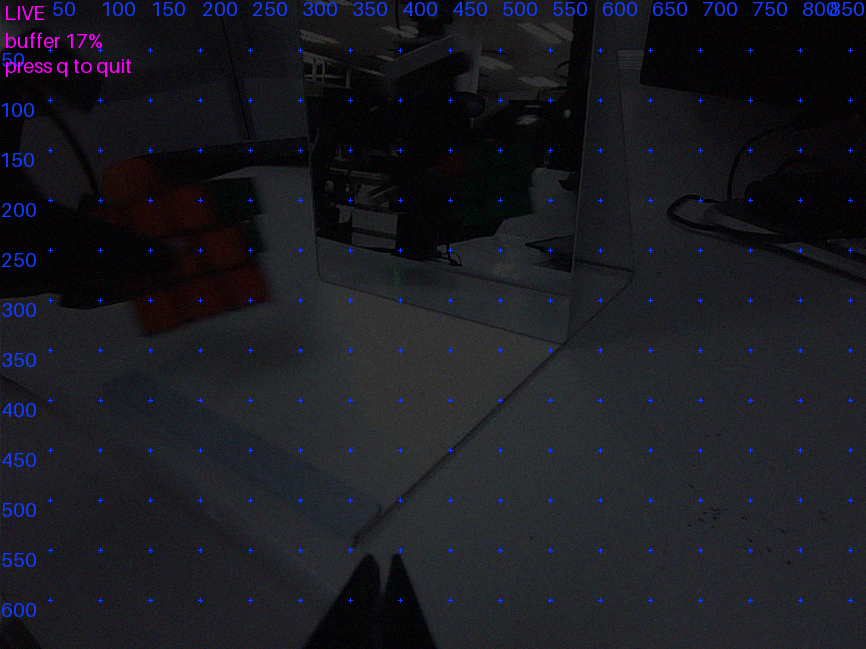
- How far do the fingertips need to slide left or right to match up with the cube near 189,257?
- left: 10.8cm
